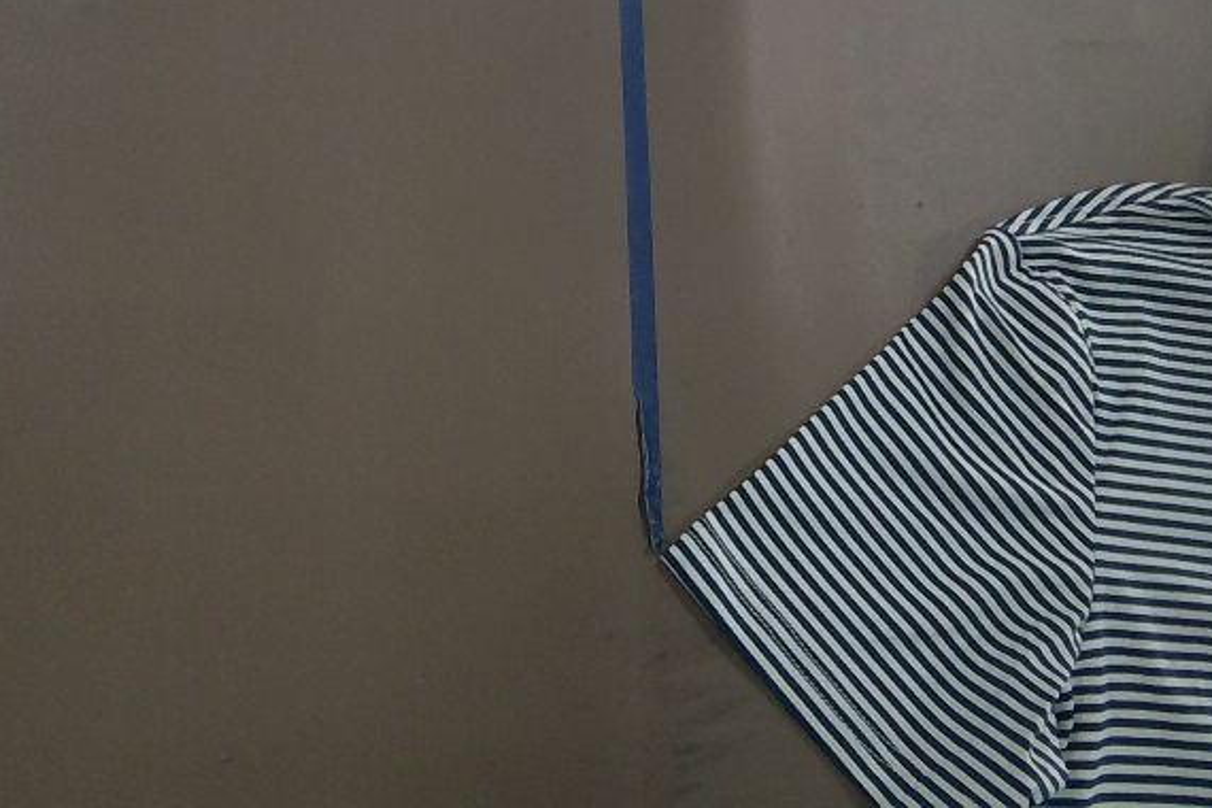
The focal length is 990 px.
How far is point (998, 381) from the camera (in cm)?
40.0
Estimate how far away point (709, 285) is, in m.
0.40
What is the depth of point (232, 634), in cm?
34.1
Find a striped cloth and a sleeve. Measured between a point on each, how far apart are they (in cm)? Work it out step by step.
Striped cloth: pixel (1015, 573), depth ≈ 38.0 cm
Sleeve: pixel (896, 573), depth ≈ 37.6 cm
Difference across the image ≈ 4.7 cm
Depth difference = 38.0 - 37.6 = 0.4 cm
Total distance = √(difference across the image² + depth difference²) = √(4.7² + 0.4²) = 4.7 cm
